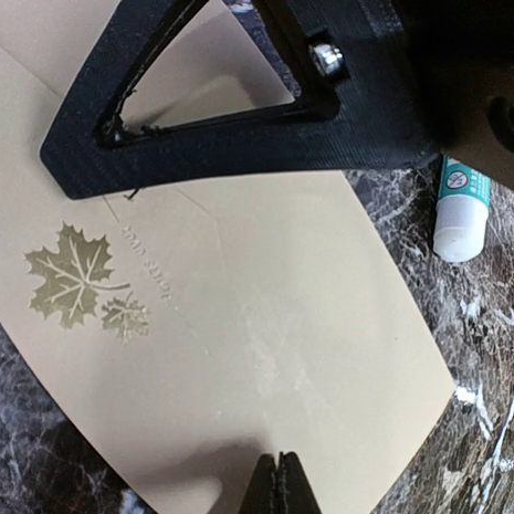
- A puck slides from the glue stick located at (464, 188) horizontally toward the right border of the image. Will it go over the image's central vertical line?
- No.
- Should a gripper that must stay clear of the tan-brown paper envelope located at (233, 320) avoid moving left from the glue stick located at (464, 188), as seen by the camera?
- Yes.
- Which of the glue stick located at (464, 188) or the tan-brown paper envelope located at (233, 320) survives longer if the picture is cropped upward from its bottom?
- The glue stick.
